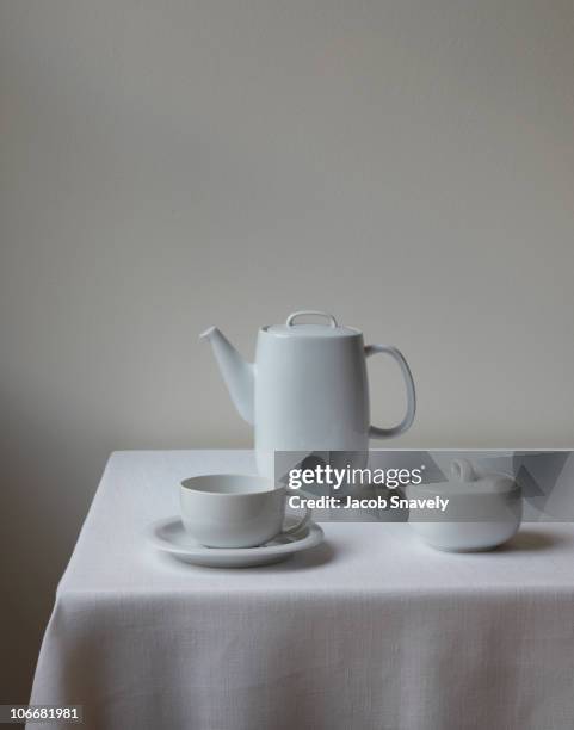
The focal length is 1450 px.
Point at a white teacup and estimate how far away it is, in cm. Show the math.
Pixel: (235, 509)
Edges: (180, 503), (310, 515)
Apparent size = √((310 - 180)² + (515 - 503)²) = 131 px
Real size ≈ 11.7 cm
Distance from the camera = focal length × real size / apparent size = 1450 × 11.7 / 131 = 129.5 cm
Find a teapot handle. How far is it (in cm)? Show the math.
Pixel: (407, 385)
Edges: (390, 345), (397, 434)
Apparent size = √((397 - 390)² + (434 - 345)²) = 89 px
Real size ≈ 9.7 cm
Distance from the camera = focal length × real size / apparent size = 1450 × 9.7 / 89 = 158.0 cm
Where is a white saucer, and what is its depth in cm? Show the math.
Pixel: (230, 556)
Edges: (148, 539), (321, 542)
Apparent size = √((321 - 148)² + (542 - 539)²) = 173 px
Real size ≈ 15.6 cm
Distance from the camera = focal length × real size / apparent size = 1450 × 15.6 / 173 = 130.8 cm
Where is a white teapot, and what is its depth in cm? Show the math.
Pixel: (308, 388)
Edges: (220, 369), (413, 409)
Apparent size = √((413 - 220)² + (409 - 369)²) = 197 px
Real size ≈ 20.4 cm
Distance from the camera = focal length × real size / apparent size = 1450 × 20.4 / 197 = 150.2 cm
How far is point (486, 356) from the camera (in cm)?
191.1
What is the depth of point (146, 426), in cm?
189.6
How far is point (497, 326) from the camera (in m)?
1.91
